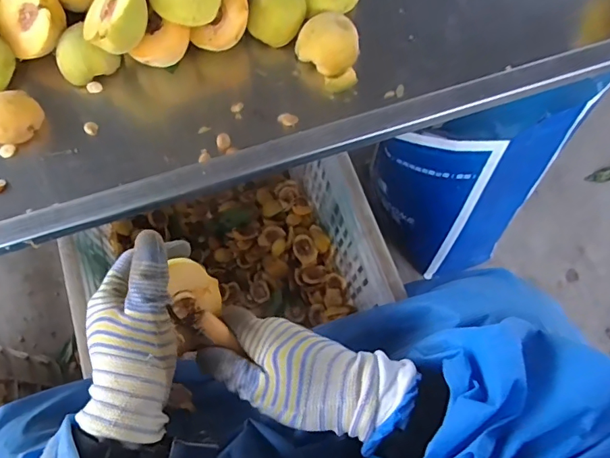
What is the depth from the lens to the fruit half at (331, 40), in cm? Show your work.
Edge pixels: (327, 11), (327, 77)
Physical span across the view ≈ 6.3 cm
Span in pixels = 77 - 11 = 66 px
Focal length ≈ 460 px
Depth = focal length · physical span / span in pixels = 460 · 6.3 / 66 = 43.9 cm
